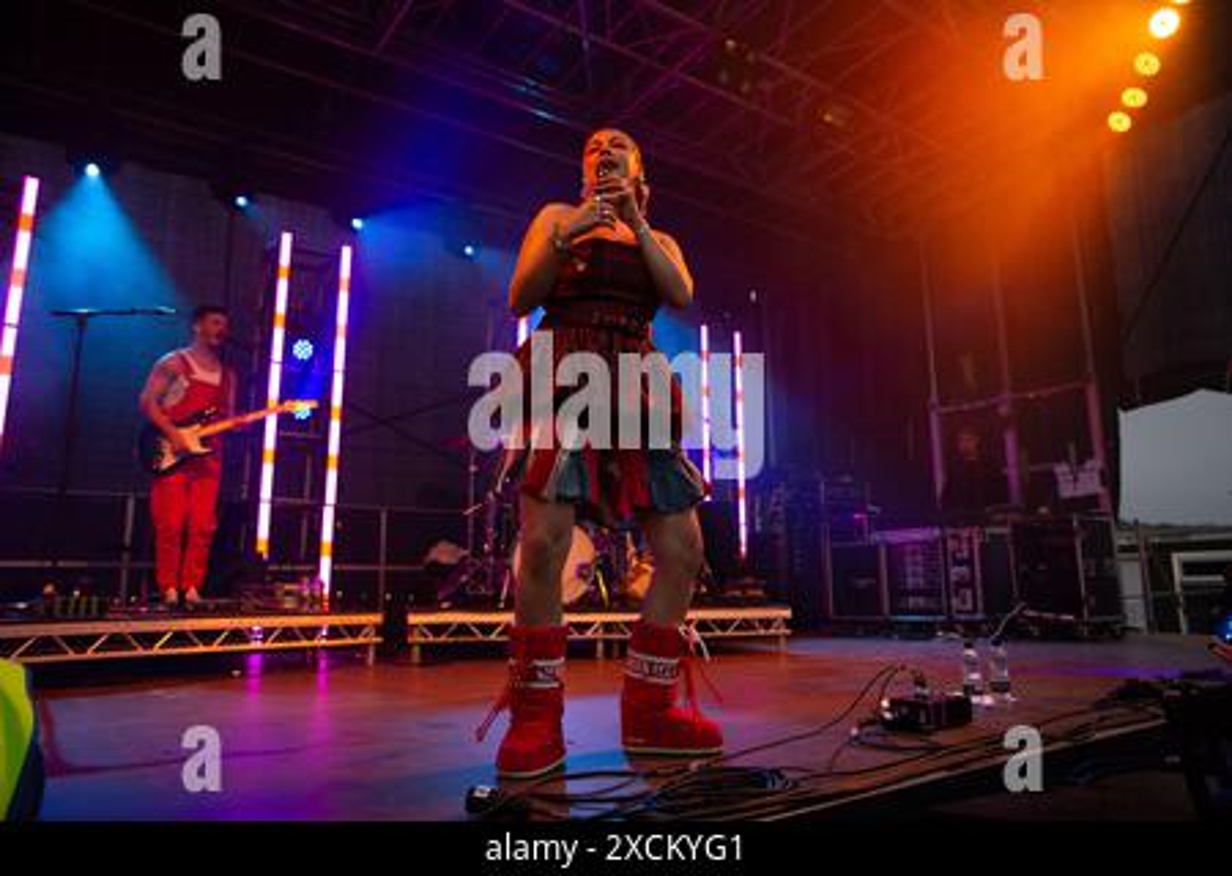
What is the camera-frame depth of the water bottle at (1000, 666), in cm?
304.2
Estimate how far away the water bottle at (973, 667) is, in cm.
311.0
